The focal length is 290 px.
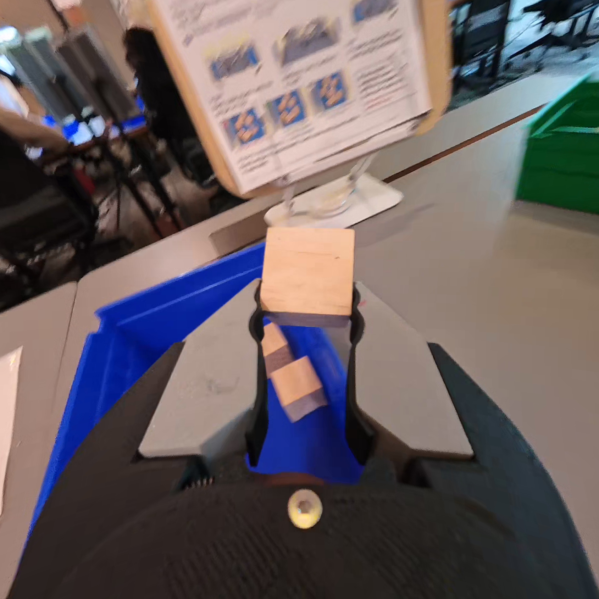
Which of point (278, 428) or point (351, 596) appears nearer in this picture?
point (351, 596)

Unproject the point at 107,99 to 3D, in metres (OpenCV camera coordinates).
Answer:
(-0.839, -0.872, 1.321)

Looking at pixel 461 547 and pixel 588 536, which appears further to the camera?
pixel 588 536

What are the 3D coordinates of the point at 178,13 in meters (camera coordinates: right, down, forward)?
(-0.120, -0.286, 0.302)

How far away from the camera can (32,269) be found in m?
2.313

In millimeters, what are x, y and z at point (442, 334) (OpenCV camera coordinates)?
(158, 40, 308)

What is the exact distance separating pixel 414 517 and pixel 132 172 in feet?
13.534

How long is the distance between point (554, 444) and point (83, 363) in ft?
1.343

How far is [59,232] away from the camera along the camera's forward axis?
5.772 feet

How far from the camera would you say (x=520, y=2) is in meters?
3.287

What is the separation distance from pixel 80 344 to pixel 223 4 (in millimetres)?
477

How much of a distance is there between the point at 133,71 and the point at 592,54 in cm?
414.0

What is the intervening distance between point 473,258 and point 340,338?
21.0 centimetres

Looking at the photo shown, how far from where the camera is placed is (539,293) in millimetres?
314

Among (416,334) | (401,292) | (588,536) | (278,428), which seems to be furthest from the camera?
(401,292)

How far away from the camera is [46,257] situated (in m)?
2.568

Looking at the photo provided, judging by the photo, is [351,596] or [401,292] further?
[401,292]

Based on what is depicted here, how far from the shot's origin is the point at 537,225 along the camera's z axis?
38.5 cm

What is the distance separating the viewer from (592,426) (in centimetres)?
21.9

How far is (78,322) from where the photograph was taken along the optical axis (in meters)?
0.492

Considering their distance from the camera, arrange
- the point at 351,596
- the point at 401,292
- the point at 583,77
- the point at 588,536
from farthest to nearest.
1. the point at 583,77
2. the point at 401,292
3. the point at 588,536
4. the point at 351,596

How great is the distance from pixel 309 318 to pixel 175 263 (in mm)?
487

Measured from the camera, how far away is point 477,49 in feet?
7.930
